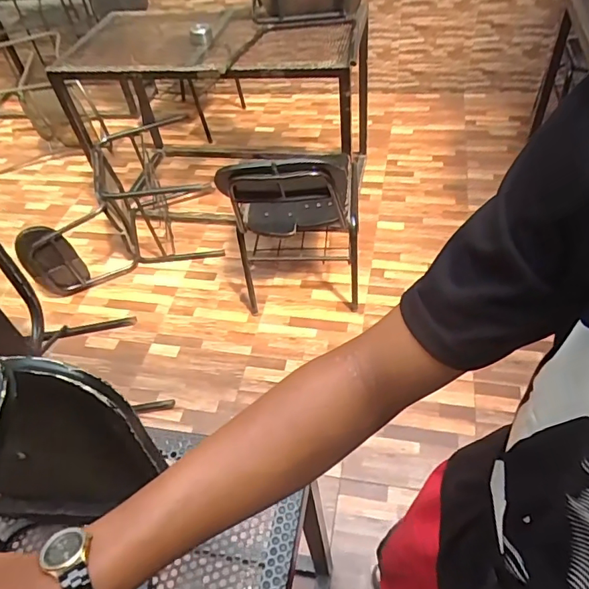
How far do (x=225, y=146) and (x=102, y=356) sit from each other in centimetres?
137.9

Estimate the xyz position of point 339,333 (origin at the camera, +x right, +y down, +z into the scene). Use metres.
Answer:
(0.169, 0.148, 1.841)

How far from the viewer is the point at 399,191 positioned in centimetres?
247.9

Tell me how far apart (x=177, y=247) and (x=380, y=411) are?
77.07 inches

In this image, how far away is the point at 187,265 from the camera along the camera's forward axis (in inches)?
83.06

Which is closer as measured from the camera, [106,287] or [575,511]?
[575,511]

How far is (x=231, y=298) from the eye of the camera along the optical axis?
197.6cm

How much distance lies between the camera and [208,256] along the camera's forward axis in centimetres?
214.2

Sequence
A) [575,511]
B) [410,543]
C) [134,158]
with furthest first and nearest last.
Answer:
1. [134,158]
2. [410,543]
3. [575,511]

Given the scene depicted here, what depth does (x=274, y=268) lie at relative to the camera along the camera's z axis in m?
2.03

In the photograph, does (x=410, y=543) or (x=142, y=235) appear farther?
(x=142, y=235)

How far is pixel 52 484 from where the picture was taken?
2.228 feet

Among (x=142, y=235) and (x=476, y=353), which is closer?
(x=476, y=353)

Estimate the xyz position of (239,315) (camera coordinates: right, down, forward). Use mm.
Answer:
(-219, 84, 1924)

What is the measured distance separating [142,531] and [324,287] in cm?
173.4

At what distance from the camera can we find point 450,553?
0.48 metres

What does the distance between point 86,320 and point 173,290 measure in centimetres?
37.2

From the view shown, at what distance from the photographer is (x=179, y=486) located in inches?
13.25

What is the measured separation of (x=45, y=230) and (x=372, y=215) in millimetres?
1452

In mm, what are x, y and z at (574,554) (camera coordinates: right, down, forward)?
(174, 161, 301)

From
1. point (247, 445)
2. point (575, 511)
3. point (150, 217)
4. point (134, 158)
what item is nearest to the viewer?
point (575, 511)

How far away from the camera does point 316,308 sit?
1.92 metres

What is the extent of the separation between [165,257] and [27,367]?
5.684 ft
